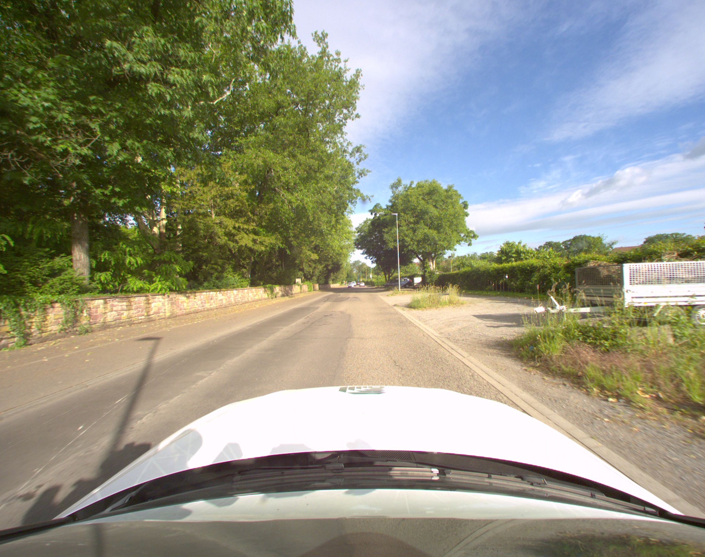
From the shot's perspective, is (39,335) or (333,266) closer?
(39,335)

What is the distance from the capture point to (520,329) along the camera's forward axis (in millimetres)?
5591

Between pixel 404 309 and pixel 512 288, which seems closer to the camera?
pixel 404 309

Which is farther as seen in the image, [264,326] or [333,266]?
[333,266]

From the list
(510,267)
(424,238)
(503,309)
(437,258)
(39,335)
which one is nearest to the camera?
(39,335)

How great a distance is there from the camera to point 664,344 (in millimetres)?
3997

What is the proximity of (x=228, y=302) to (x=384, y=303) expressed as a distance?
10.6m

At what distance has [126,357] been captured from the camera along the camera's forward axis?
5.85 metres

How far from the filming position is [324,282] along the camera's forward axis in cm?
6719

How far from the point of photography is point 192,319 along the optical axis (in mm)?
12506

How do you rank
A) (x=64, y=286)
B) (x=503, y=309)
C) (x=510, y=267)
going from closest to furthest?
(x=64, y=286) → (x=503, y=309) → (x=510, y=267)

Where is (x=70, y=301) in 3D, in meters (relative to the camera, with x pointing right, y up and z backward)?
(-8.56, -0.69, -8.66)

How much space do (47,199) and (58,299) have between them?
3695 mm

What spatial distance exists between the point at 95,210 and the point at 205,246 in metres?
8.93

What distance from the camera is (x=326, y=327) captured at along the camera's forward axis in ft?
30.0

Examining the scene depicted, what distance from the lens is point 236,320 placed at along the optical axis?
11431mm

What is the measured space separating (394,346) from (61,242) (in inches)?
509

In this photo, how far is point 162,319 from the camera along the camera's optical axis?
12696mm

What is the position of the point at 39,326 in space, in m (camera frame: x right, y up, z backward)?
(-8.69, -1.31, -7.94)

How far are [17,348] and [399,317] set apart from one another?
440 inches

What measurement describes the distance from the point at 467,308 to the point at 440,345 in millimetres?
6896

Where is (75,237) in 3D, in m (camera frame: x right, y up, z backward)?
(-11.23, 1.64, -11.59)

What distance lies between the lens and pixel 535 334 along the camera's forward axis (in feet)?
17.7
